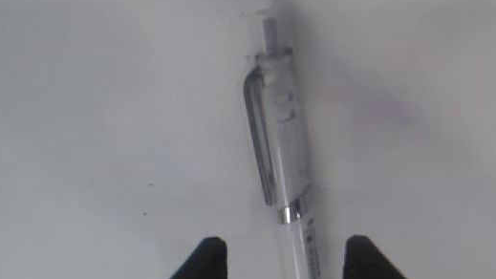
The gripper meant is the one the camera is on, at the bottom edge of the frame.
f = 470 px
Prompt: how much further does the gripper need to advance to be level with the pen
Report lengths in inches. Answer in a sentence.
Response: The forward distance from the fingertips along the approach axis to the pen is 0.9 inches.

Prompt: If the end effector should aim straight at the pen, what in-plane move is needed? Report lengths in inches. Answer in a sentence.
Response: Pointing the fingers straight at the pen calls for a shift of 0.1 inches left and 1.5 inches up.

